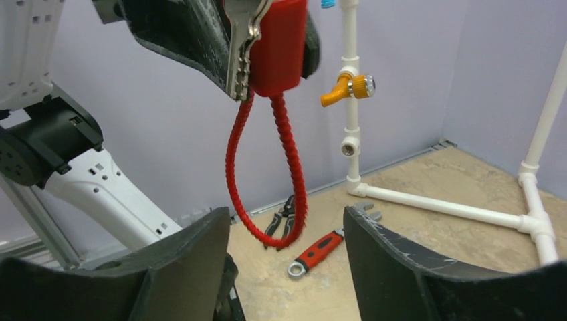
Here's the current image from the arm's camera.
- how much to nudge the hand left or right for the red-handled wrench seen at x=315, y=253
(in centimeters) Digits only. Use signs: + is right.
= 5.4
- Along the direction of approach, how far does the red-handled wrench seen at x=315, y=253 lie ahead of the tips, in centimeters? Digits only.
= 17.3
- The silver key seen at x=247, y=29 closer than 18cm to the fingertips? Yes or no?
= yes
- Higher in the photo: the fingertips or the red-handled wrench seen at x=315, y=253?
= the fingertips
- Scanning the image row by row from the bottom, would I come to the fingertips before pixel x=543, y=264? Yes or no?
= no
